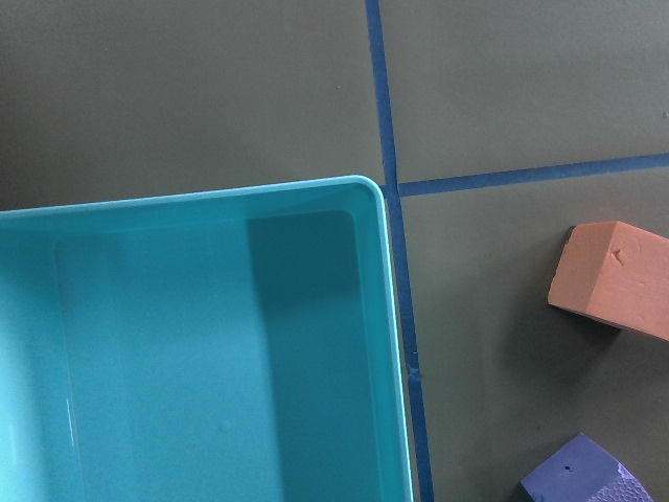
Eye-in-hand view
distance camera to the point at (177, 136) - 14.0in
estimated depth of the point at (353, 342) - 14.2in
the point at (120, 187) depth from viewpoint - 14.0in
